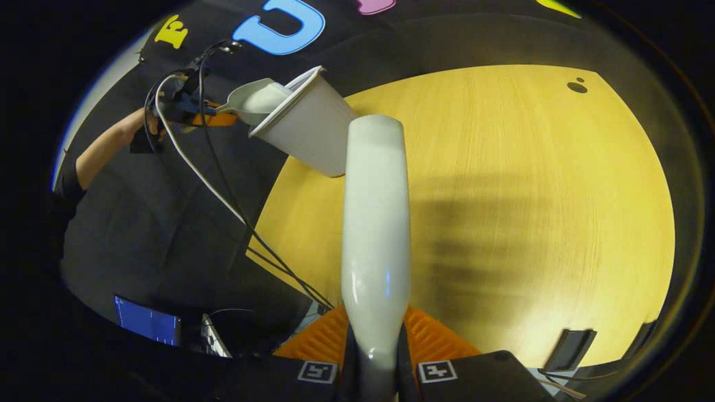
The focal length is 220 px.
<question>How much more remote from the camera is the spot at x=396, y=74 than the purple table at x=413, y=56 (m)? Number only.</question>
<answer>not found</answer>
<question>Tell me the distance between the camera and the spot at x=530, y=310. Measure in m. Number only.</question>
<answer>0.178</answer>
